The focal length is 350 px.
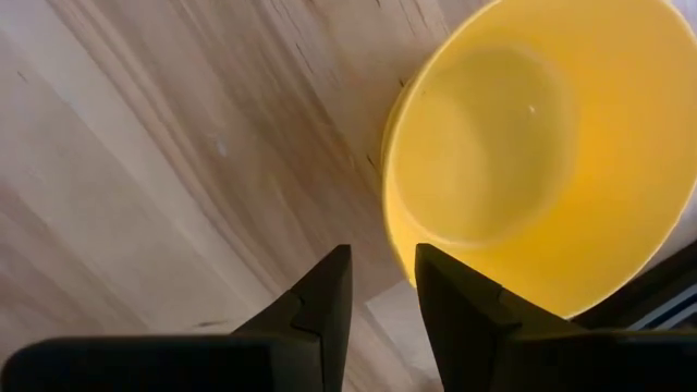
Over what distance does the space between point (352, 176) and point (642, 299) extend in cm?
19.7

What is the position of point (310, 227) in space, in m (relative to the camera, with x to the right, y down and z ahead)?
(-0.020, 0.013, 0.159)

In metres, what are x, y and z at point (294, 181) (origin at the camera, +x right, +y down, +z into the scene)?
(-0.026, -0.007, 0.151)

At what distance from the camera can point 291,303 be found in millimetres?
68

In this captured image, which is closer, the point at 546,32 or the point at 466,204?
the point at 546,32

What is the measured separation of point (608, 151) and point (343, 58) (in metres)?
0.125

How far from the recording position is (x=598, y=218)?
161 mm

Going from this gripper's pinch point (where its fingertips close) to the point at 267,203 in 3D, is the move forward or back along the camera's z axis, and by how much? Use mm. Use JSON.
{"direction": "forward", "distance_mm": 42}

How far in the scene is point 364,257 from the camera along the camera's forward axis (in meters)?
0.170

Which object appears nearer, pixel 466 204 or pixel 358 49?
pixel 358 49

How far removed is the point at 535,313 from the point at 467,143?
11.0 centimetres

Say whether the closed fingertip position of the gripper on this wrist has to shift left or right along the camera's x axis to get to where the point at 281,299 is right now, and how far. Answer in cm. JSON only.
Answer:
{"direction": "left", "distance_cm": 2.5}

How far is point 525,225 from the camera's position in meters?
0.179

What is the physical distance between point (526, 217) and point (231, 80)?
0.496 ft

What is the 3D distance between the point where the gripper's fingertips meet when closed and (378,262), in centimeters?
6.6

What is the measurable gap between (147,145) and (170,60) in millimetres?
33

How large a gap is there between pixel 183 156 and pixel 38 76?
0.052m

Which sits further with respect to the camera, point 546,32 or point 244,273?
point 244,273

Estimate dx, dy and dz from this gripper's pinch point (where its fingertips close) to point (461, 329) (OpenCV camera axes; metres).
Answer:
(0.011, 0.009, -0.037)

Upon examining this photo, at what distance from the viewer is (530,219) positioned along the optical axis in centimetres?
17.9

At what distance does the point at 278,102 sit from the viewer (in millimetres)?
140

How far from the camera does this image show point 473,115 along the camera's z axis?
15.8 cm

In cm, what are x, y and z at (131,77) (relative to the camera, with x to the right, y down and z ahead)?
(-8.1, -4.3, 12.6)

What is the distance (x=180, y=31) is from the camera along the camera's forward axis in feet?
0.409

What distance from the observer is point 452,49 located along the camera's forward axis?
144mm
